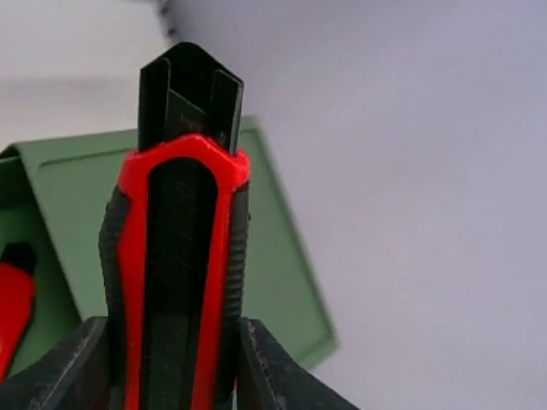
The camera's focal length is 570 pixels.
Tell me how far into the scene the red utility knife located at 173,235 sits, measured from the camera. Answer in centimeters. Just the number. 12.4
